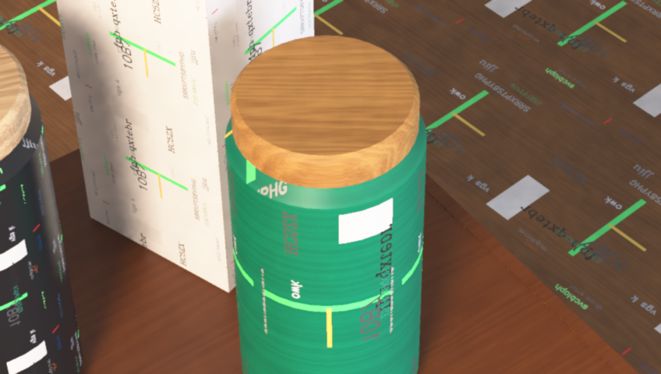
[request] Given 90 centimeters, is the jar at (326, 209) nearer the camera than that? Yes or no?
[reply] Yes.
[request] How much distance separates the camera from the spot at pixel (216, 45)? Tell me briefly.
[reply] The range from the camera to the spot at pixel (216, 45) is 63.4 centimeters.
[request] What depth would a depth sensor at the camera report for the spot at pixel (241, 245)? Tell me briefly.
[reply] The spot at pixel (241, 245) is at a depth of 62.2 centimeters.
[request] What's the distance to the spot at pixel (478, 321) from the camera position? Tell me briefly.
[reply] Looking through the camera, the spot at pixel (478, 321) is about 71.2 centimeters away.
